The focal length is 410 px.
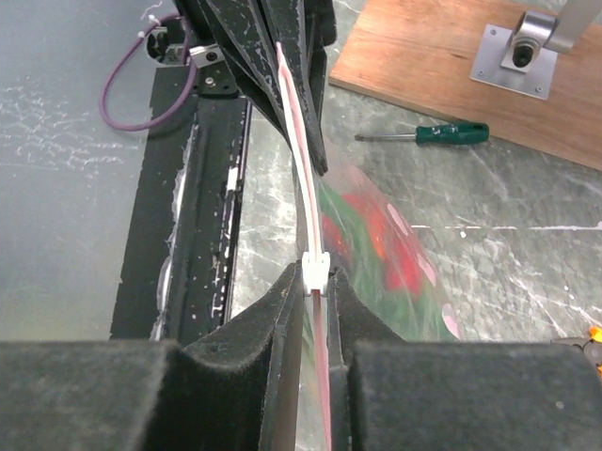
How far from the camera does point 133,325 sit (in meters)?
0.440

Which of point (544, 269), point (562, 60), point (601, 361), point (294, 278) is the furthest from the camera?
point (562, 60)

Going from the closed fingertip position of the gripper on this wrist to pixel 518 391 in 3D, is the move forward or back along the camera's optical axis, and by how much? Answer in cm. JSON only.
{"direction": "back", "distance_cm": 11.9}

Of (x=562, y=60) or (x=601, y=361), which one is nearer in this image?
(x=601, y=361)

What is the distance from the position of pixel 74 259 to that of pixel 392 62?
0.455 m

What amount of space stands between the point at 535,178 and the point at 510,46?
0.167 metres

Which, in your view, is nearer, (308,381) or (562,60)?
(308,381)

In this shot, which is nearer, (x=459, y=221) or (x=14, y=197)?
(x=459, y=221)

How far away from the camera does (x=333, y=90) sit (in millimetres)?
533

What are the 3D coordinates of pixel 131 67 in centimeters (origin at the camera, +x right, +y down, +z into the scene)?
(-22.9, -21.5, 56.8)

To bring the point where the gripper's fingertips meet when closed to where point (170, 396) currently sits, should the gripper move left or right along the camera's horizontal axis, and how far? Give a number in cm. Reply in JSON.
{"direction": "left", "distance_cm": 1.8}

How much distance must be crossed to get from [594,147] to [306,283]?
49.1 centimetres

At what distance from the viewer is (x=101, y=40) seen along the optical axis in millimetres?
591

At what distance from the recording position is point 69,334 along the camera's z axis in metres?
0.445

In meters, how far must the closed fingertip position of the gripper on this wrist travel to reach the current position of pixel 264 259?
0.314

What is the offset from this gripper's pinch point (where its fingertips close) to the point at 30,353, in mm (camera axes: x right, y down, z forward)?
(-28, -7, -114)

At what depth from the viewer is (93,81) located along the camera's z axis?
566 mm

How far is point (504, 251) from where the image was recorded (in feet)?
1.440

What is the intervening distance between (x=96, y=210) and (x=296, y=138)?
0.405 m

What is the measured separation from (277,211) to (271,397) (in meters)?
0.406

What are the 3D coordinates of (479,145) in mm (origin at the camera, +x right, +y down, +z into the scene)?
(220, -99, 488)

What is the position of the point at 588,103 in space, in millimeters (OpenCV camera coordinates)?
(362, -154, 483)

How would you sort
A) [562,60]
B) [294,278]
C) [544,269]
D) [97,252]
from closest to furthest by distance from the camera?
[294,278], [544,269], [97,252], [562,60]

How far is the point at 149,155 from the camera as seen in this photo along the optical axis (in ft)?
1.688

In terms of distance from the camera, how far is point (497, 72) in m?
0.506

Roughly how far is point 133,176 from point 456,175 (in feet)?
1.278

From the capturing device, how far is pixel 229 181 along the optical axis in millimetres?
497
